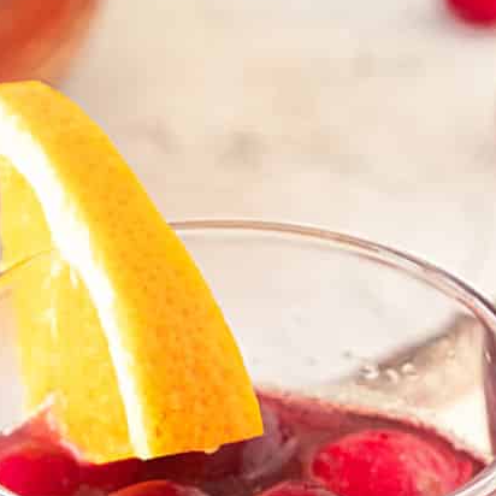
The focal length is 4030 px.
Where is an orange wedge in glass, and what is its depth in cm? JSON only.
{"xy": [108, 293], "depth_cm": 41.5}
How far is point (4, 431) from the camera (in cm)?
44.1
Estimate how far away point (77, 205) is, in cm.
41.8
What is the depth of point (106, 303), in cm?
41.4
